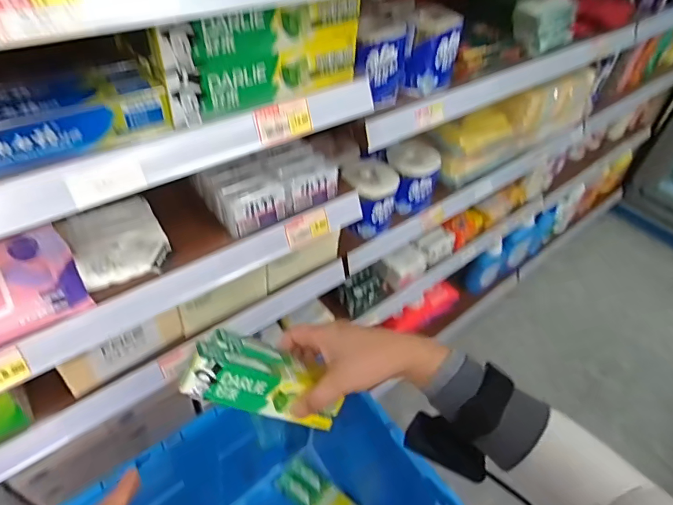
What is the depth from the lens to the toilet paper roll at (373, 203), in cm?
82.9
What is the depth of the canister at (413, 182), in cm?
88.7
